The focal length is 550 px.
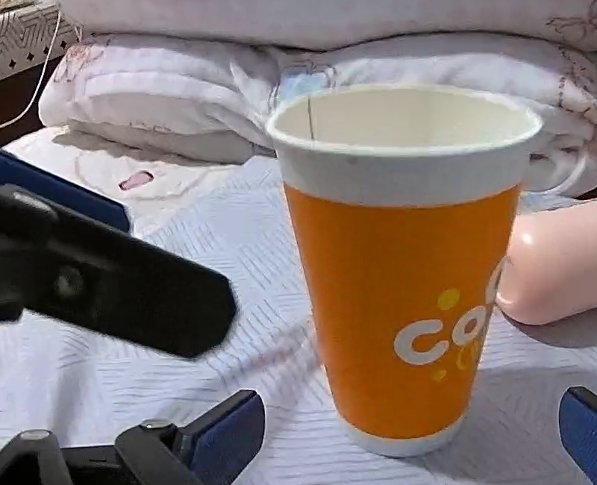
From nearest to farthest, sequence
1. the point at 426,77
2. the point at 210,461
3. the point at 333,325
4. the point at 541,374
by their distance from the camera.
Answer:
the point at 210,461 → the point at 333,325 → the point at 541,374 → the point at 426,77

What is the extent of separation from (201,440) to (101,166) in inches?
21.14

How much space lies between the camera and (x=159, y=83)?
53.7 centimetres

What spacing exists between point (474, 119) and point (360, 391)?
0.112m

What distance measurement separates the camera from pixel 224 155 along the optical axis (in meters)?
0.569

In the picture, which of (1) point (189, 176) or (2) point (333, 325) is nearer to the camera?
(2) point (333, 325)

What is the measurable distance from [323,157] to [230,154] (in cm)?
42.1

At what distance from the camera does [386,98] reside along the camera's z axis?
0.698 ft

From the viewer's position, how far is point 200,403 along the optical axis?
0.245 m

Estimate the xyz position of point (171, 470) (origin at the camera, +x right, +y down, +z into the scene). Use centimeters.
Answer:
(-2.1, 3.5, 8.0)

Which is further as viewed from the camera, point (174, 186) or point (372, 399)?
point (174, 186)

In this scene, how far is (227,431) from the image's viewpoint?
0.390 feet

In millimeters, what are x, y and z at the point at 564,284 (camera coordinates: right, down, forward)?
(132, 21, 256)

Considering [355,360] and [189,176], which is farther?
[189,176]

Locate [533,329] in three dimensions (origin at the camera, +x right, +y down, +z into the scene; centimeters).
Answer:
(12.6, 4.7, 27.8)

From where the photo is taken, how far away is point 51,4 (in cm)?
113.6

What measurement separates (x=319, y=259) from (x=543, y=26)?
34.8 cm

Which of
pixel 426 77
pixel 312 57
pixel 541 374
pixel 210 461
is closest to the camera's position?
pixel 210 461

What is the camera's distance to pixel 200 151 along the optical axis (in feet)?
1.897

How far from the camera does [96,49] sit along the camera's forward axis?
58.5 cm

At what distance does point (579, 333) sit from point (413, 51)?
28.1 cm

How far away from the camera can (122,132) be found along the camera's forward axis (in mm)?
616

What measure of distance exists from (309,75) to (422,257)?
371 mm
